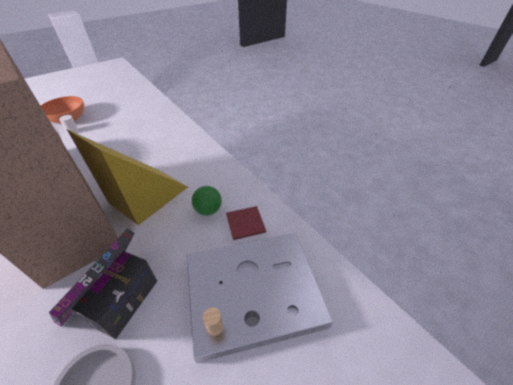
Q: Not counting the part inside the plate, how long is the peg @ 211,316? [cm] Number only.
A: 2.8
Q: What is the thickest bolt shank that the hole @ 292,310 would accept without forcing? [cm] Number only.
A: 1.2
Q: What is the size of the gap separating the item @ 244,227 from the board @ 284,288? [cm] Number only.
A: 1.8
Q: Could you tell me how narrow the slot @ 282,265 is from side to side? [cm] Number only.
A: 0.7
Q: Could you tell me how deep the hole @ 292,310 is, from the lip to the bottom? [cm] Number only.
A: 0.6
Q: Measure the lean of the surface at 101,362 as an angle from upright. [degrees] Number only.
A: 90
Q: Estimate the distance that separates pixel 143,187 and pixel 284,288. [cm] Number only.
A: 22.3
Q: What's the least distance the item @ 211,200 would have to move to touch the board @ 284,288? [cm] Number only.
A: 5.8
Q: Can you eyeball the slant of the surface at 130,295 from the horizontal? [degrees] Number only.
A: 90
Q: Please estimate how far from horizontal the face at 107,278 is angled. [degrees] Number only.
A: 0
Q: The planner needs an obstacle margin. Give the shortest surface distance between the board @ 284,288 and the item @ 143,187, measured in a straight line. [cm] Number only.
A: 10.0
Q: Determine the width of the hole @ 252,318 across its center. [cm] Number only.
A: 1.6
